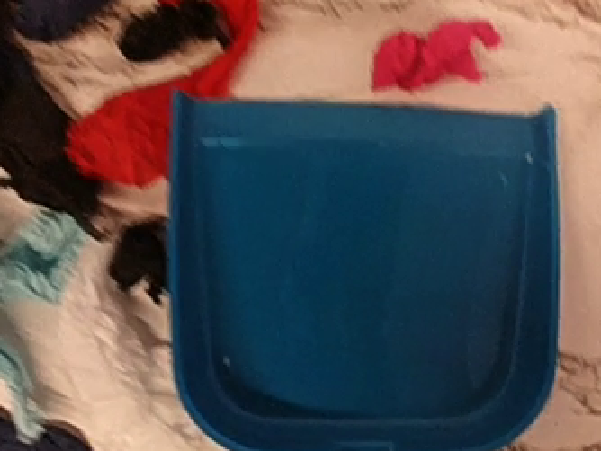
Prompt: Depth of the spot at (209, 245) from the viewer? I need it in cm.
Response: 19.3

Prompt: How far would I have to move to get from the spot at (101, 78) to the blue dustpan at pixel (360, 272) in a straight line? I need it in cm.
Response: 11.2

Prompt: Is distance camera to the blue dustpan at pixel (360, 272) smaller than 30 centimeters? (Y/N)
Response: Y

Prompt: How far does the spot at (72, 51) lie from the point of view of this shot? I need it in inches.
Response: 8.2

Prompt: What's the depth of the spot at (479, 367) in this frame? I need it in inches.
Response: 7.5

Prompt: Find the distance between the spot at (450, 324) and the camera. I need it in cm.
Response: 19.3

